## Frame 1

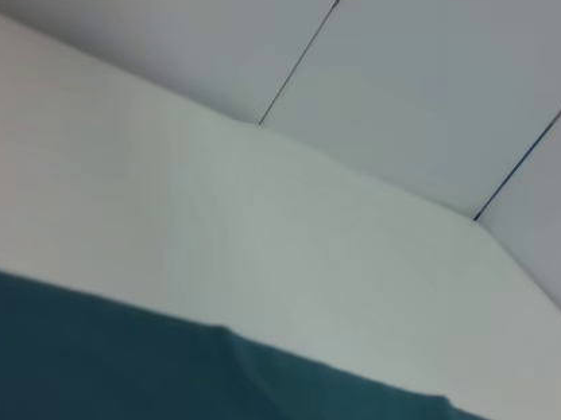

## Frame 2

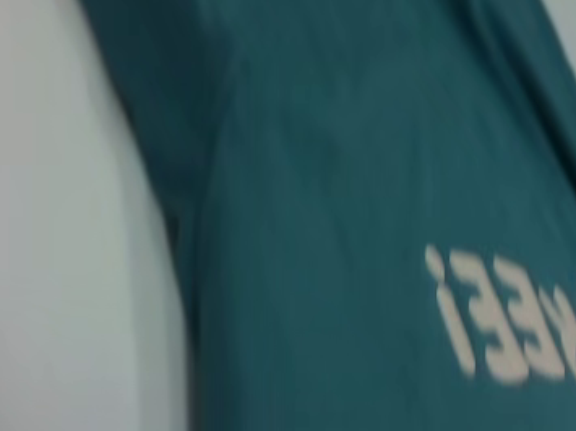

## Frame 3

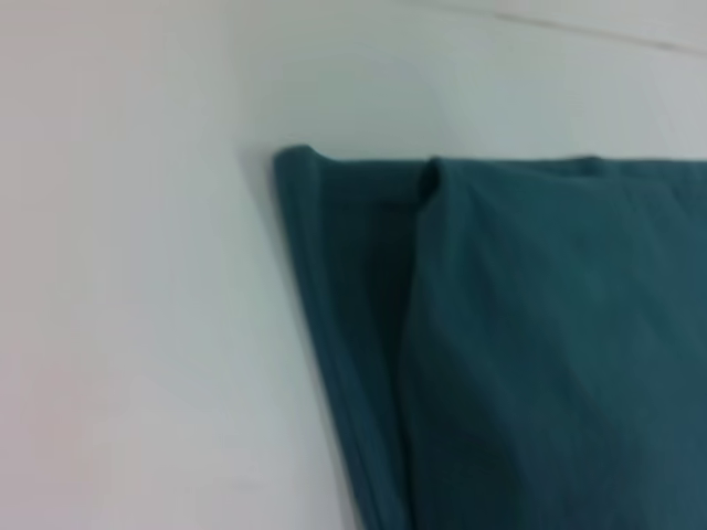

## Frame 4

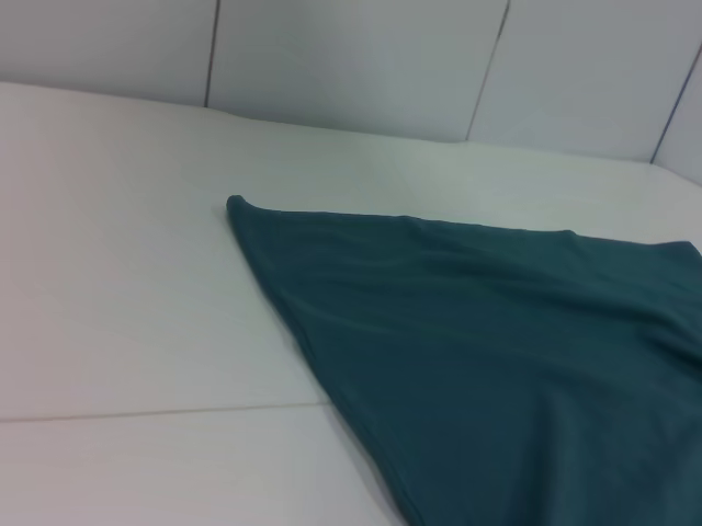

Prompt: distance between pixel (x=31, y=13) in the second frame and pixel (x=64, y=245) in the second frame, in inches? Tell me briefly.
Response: That's roughly 2.7 inches.

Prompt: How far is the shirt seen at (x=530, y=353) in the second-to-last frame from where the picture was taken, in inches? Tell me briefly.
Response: Maybe 9.8 inches.

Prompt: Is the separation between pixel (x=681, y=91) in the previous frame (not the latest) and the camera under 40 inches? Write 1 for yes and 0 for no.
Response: 1

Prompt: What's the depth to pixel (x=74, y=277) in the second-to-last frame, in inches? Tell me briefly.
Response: 8.9 inches.

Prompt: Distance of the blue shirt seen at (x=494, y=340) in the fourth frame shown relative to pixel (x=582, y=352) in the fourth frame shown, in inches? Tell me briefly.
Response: roughly 2.7 inches

